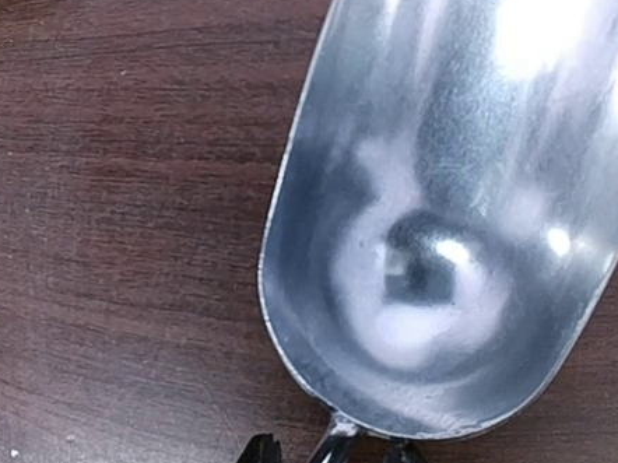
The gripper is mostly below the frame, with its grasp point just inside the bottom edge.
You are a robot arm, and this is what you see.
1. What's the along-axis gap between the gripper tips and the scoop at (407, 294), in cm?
The scoop at (407, 294) lies ahead of the gripper tips, along the gripper axis, by 0.8 cm.
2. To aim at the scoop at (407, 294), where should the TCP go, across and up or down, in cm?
Centering the claw on the scoop at (407, 294) means moving it 1.4 cm to the right and 3.8 cm up.
